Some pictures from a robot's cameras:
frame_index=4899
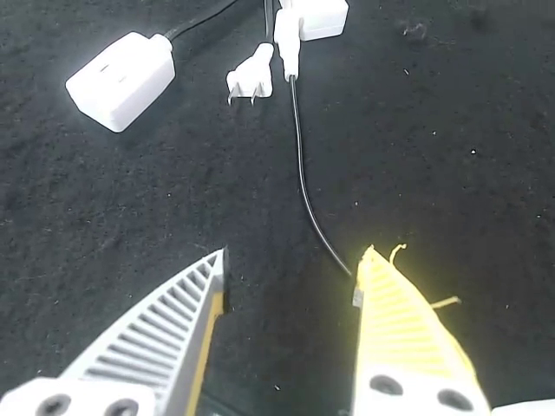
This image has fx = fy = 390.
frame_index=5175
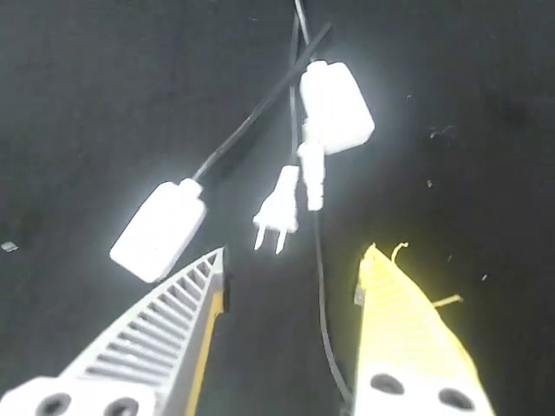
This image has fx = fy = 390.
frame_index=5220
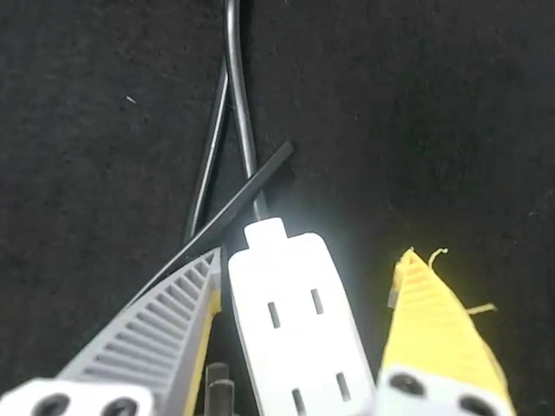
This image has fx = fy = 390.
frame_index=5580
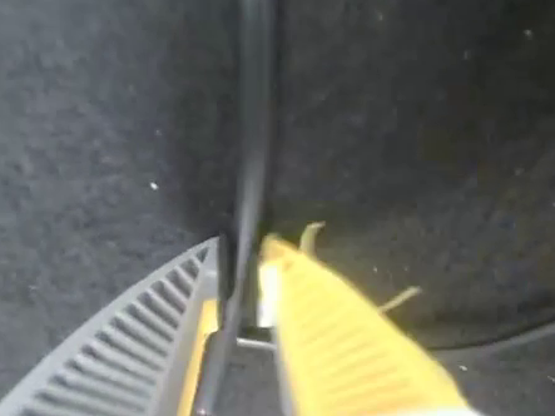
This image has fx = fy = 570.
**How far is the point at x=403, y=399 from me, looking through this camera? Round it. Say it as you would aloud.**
three inches

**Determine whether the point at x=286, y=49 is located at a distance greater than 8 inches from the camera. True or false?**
false

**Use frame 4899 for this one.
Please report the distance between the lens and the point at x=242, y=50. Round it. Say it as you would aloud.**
nine inches

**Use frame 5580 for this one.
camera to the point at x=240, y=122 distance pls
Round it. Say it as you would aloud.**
four inches

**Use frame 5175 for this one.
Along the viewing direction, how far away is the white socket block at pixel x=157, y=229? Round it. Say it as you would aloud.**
eight inches

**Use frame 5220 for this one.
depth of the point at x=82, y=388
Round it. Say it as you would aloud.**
three inches

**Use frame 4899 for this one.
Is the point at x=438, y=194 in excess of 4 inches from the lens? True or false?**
true

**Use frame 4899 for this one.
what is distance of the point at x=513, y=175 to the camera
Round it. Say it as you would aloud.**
eight inches

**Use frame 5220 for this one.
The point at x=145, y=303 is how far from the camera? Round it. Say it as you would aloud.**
four inches

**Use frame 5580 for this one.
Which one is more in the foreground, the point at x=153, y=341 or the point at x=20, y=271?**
the point at x=153, y=341

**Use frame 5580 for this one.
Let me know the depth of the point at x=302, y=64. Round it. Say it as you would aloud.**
four inches

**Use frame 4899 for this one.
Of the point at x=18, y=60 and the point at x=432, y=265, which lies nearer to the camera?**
the point at x=432, y=265

